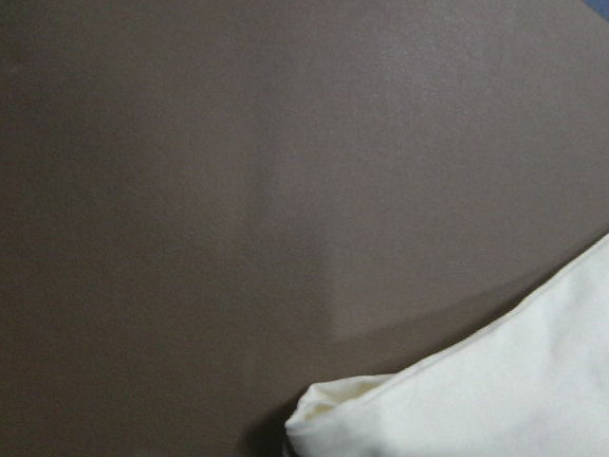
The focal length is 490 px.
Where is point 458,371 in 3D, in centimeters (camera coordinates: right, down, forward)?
(5.3, 5.0, 17.0)

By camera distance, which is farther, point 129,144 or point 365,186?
point 365,186

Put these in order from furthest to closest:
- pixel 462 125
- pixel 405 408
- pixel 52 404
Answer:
pixel 462 125 > pixel 405 408 > pixel 52 404

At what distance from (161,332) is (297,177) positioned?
0.211ft

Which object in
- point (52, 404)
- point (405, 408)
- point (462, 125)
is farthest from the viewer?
point (462, 125)

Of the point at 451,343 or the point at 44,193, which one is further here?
the point at 451,343

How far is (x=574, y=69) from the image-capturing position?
19.7 cm

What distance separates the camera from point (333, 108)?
16.4 cm

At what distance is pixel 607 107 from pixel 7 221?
22.3 centimetres

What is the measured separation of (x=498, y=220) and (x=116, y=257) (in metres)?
0.135

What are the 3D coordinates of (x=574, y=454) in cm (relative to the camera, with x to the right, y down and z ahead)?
(10.1, 8.5, 18.3)

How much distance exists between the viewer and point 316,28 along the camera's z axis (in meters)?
0.162

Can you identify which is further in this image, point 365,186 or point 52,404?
point 365,186

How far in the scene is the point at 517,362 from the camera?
0.584 ft

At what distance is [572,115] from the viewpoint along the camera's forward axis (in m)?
0.197

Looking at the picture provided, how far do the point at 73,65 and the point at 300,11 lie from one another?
7.2 cm

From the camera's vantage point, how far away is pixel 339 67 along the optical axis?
165 mm

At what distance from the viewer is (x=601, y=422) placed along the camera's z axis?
18.8 centimetres

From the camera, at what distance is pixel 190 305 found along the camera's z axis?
0.149m

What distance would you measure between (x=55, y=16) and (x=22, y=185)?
48 millimetres

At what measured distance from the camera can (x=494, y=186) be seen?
0.185 metres

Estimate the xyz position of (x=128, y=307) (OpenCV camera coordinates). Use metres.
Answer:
(-0.052, 0.023, 0.144)

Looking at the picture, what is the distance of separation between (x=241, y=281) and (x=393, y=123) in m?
0.076
